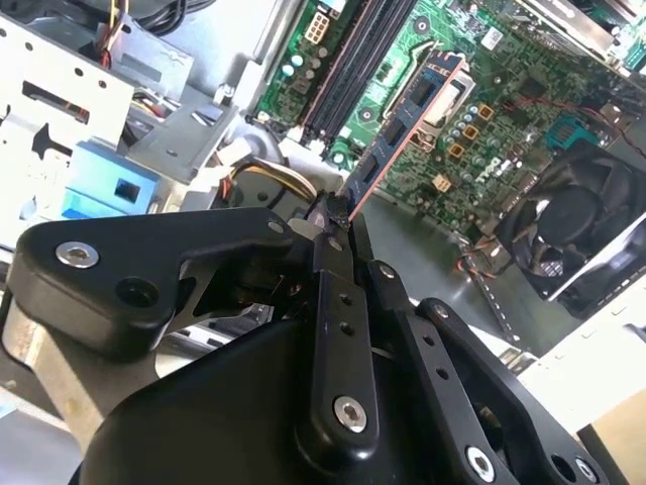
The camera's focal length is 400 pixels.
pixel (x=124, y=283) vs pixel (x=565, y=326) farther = pixel (x=565, y=326)
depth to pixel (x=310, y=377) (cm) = 7
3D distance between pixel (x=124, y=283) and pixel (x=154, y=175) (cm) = 14
